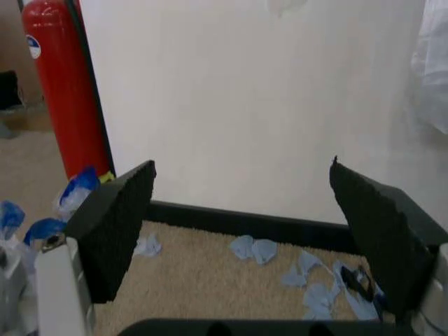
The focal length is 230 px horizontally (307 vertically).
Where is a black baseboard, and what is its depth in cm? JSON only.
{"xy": [245, 225], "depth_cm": 52.5}
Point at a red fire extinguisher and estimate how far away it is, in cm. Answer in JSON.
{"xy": [63, 90], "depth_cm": 52.9}
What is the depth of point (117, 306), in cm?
43.1
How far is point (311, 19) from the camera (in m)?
0.377
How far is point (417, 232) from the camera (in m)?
0.076
